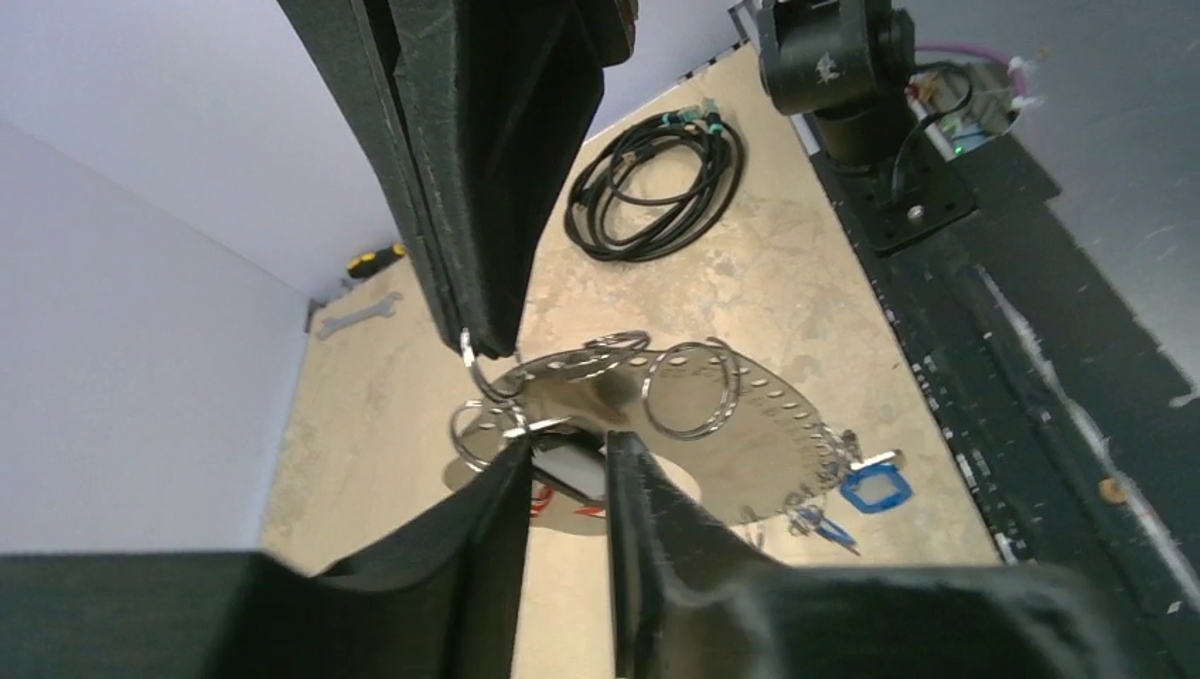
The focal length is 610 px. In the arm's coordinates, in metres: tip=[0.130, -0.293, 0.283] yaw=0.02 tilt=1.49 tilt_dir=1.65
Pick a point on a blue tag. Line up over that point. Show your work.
Blue tag: pixel (876, 488)
Spot straight below the gripper: (583, 448)
Gap right in the image ≈ 0.021 m
Gap up in the image ≈ 0.075 m (as if seen from straight overhead; perspective puts the point's pixel below the landing spot)
Image right, in the arm's axes = (cos(yaw), sin(yaw)) = (cos(0.02), sin(0.02)) = (1.000, 0.020)
Image up, in the arm's axes = (-sin(yaw), cos(yaw)) = (-0.020, 1.000)
Move = gap right × image right + gap up × image up = 0.021 × (1.000, 0.020) + 0.075 × (-0.020, 1.000) = (0.019, 0.075) m
Target = tip + move = (0.130, -0.293) + (0.019, 0.075) = (0.149, -0.218) m
Distance to move = √(0.019² + 0.075²) = 0.077 m
Lined up to begin with (within 0.02 m)? 0.077 ≥ 0.02, so no
